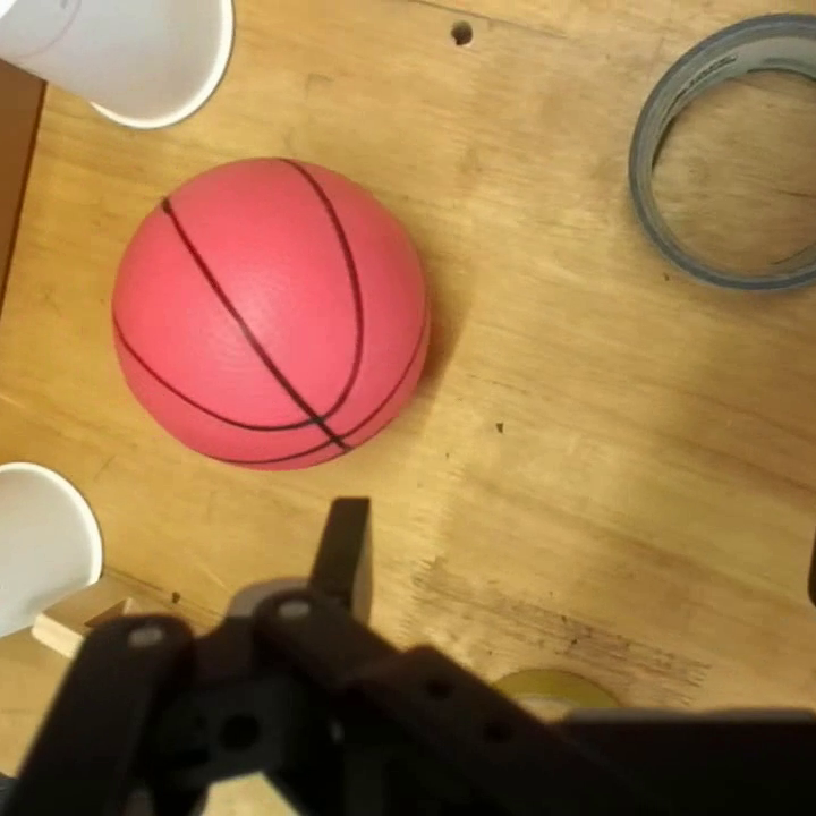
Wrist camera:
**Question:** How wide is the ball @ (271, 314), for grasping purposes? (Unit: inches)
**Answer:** about 4.4in

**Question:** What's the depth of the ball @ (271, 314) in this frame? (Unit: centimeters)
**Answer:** about 26.8cm

